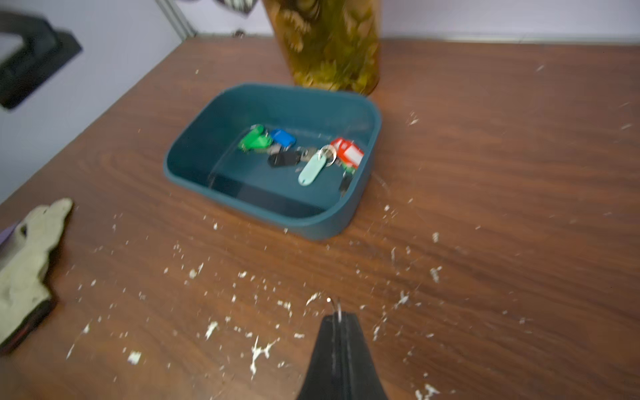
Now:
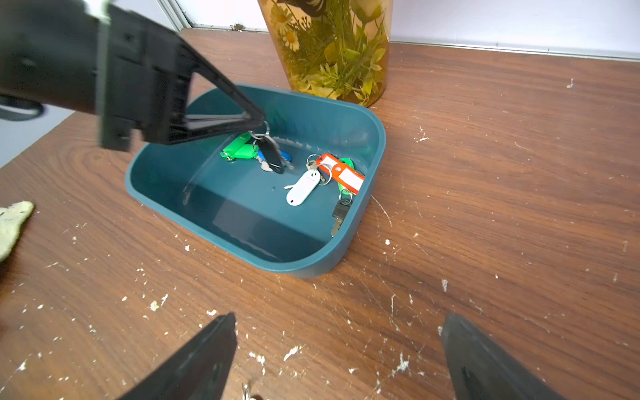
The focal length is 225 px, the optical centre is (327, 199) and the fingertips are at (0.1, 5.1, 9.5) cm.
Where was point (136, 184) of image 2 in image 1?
[172, 169]
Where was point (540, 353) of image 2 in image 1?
[512, 281]
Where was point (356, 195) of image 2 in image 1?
[358, 168]
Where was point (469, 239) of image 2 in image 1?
[454, 200]
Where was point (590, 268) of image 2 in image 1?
[553, 215]
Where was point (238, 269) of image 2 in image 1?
[261, 239]
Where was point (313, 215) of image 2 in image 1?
[322, 191]
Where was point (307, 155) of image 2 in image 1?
[312, 142]
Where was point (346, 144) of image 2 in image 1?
[346, 129]
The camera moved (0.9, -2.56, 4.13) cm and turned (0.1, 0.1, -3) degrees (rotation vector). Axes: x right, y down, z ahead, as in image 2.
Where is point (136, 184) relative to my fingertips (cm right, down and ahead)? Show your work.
In image 1: (172, 169)
Lens distortion: small
With the camera's turn undone = (172, 169) rotated by (-0.1, -0.1, 3) degrees = (173, 161)
Parallax in x = 173 − 136 = 37 px
Pixels from centre = 173 − 327 = -154 px
Depth = (focal length × move right − pixels from centre × move ahead) ÷ parallax = (225 × 0.9 − (-154) × 4.13) ÷ 37 = (202.5 − (-636.02)) ÷ 37 = 838.52 ÷ 37 = 22.7 cm
Right of the camera ≈ -19.4 cm
Down from the camera ≈ -1.4 cm
From the fingertips = (right, down, depth) − fingertips = (-19.4, -1.4, 22.7) − (0.1, 5.1, 9.5) = (-19.5, -6.5, 13.2) cm
Would closing now pinch that exact spot? no
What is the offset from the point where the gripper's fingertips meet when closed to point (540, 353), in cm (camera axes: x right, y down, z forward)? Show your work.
In image 1: (512, 281)
Lens distortion: small
With the camera's turn undone = (512, 281) rotated by (-0.1, -0.1, 3) degrees = (507, 291)
Parallax in y = 291 − 353 = -62 px
Pixels from centre = 291 − 199 = 92 px
Depth = (focal length × move down − pixels from centre × move ahead) ÷ parallax = (225 × (-2.56) − 92 × 4.13) ÷ (-62) = (-576 − 379.96) ÷ (-62) = -955.96 ÷ (-62) = 15.4 cm
Right of the camera ≈ 14.6 cm
Down from the camera ≈ 9.9 cm
From the fingertips = (right, down, depth) − fingertips = (14.6, 9.9, 15.4) − (0.1, 5.1, 9.5) = (14.5, 4.8, 5.9) cm
Would closing now pinch that exact spot? no
